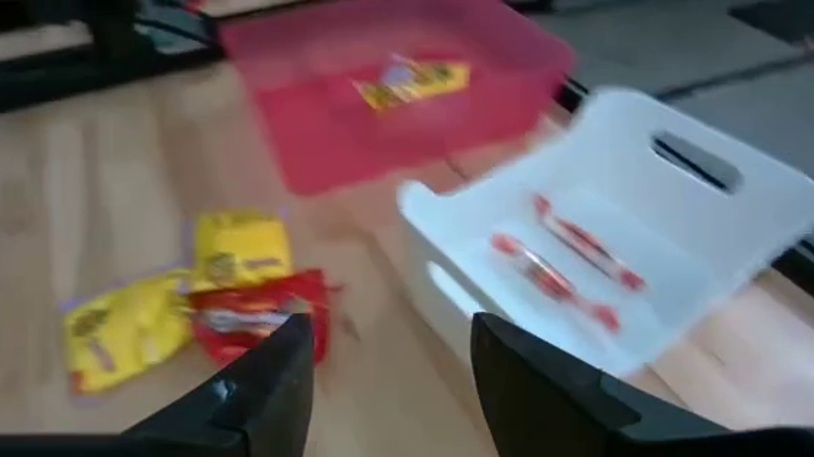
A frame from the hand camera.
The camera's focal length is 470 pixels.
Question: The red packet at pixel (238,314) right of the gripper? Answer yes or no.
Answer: no

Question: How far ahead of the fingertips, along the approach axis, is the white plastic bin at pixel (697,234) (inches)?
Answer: about 7.5 in

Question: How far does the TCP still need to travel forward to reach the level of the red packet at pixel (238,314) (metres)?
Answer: about 0.150 m

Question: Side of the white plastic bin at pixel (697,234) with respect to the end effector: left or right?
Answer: right

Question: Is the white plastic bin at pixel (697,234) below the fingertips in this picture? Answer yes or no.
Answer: no

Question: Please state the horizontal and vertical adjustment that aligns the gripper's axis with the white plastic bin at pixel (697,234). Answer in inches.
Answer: right by 8.0 in, down by 1.3 in

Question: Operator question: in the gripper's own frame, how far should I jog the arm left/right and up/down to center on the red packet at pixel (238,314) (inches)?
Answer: left by 3.2 in, down by 2.8 in

